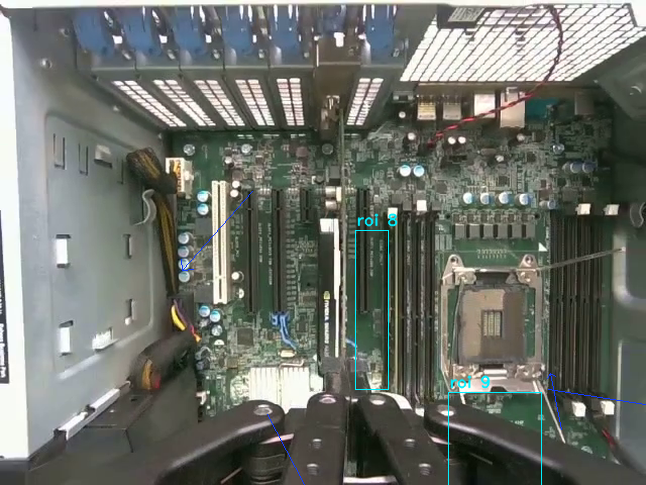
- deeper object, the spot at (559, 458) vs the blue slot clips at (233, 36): the blue slot clips at (233, 36)
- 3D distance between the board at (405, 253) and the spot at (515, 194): 9.3 centimetres
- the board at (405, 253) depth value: 28.7 centimetres
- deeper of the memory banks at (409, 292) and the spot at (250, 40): the memory banks at (409, 292)
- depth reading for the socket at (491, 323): 29.2 centimetres
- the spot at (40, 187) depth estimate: 15.7 centimetres
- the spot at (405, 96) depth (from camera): 26.3 centimetres
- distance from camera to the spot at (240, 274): 28.7 centimetres
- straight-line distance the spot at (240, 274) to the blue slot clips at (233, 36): 16.3 centimetres
